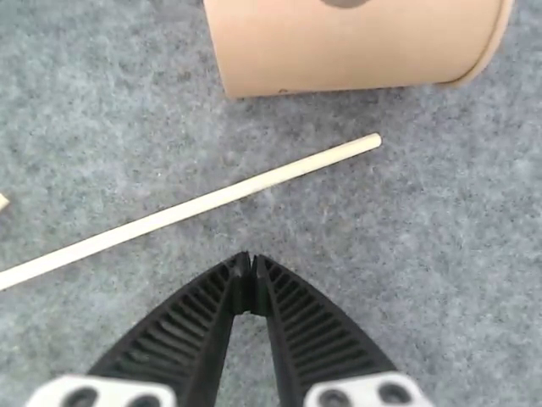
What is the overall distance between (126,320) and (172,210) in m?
0.043

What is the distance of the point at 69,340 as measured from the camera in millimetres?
136

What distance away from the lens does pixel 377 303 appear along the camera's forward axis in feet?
0.496

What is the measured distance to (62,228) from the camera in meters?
0.144

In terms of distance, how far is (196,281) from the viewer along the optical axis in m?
0.113

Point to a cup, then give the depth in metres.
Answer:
[356,43], 0.117 metres

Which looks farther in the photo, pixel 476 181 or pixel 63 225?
pixel 476 181

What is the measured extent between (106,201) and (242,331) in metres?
0.072

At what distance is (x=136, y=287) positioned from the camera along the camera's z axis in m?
0.142

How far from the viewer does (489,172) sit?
167 millimetres

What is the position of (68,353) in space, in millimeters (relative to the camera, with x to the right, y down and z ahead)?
(-75, 53, 136)

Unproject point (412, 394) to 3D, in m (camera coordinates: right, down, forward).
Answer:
(0.025, 0.037, 0.074)

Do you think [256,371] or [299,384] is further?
[256,371]

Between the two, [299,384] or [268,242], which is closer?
[299,384]

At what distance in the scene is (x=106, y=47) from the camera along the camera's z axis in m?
0.159

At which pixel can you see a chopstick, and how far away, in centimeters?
(196, 204), 14.6 centimeters

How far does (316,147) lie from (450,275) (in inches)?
3.00

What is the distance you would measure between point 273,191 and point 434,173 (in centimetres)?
7.0

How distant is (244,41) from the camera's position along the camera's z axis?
11.5 cm
